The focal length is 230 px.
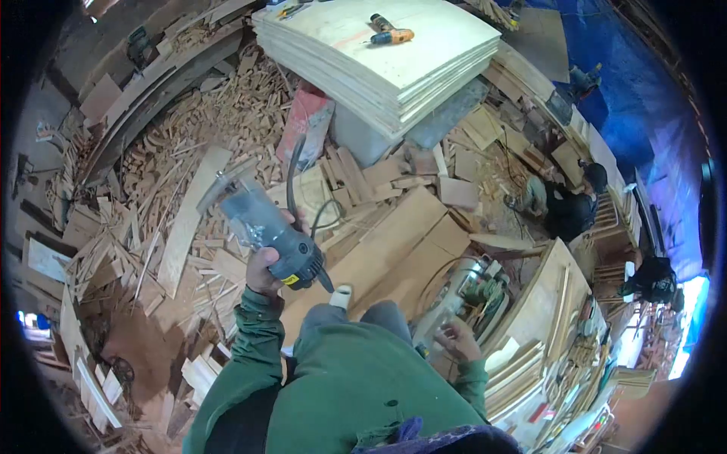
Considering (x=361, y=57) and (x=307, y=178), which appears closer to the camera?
(x=361, y=57)

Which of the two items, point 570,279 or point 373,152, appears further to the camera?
point 373,152

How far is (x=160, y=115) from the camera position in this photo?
1.508m

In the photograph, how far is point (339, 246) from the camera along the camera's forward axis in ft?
4.821

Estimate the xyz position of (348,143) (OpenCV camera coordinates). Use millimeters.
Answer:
(-78, -506, 1519)

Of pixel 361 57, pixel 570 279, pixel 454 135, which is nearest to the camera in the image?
pixel 361 57

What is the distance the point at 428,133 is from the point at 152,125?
2.554 m

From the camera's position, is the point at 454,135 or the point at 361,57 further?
the point at 454,135

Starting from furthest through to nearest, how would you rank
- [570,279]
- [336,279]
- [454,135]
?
1. [454,135]
2. [336,279]
3. [570,279]

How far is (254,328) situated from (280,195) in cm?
113.1

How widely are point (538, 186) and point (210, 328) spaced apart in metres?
2.702

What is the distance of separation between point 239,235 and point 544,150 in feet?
8.692

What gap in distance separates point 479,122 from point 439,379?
2088 millimetres

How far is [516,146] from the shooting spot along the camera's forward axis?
1.758 m

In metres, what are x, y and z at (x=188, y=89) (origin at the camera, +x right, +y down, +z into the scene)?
(-1.607, -1.201, 1.486)

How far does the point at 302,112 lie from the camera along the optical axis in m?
1.201

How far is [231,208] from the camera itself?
28.8 cm

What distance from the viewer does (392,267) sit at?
1365 millimetres

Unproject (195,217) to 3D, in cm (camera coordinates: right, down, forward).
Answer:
(-125.6, -0.6, 146.2)

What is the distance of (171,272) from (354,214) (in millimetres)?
1550

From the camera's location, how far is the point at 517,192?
5.694ft

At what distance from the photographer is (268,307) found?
0.349 meters

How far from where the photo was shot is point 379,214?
1.523 m
